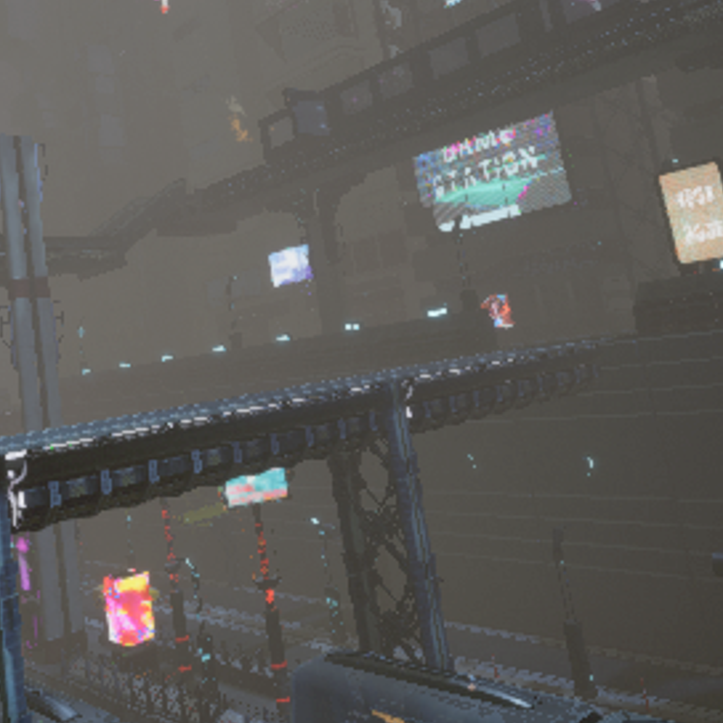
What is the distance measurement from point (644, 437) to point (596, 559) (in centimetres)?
559

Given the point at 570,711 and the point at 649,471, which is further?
the point at 649,471

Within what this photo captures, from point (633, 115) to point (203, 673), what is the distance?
1347 inches

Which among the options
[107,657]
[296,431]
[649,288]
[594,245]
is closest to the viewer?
[296,431]

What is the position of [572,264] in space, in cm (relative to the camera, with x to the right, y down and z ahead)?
(1147, -585, 5060)

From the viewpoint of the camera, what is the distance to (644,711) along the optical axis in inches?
1301

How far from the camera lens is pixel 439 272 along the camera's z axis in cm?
5487

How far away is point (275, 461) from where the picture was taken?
2426 centimetres

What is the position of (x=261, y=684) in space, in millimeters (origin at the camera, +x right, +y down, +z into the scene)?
(-4414, 12779, 37212)

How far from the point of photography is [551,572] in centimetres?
4016

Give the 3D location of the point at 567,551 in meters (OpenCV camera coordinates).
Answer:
(8.07, 7.44, 39.50)

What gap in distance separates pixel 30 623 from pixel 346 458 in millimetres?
25621

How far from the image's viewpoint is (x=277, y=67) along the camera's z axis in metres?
68.1

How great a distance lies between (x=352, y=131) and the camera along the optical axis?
4485 centimetres

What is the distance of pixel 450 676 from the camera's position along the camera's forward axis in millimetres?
22842

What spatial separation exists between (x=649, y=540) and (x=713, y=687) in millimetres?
5059

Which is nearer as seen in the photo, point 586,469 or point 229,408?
point 229,408

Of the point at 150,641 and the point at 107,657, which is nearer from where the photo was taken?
the point at 107,657

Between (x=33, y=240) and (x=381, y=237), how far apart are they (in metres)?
27.9

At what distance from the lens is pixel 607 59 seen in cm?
3590

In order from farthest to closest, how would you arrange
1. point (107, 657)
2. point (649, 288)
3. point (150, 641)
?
1. point (150, 641)
2. point (107, 657)
3. point (649, 288)

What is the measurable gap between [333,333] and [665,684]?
21.9 meters

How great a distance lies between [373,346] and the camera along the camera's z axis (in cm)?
4567
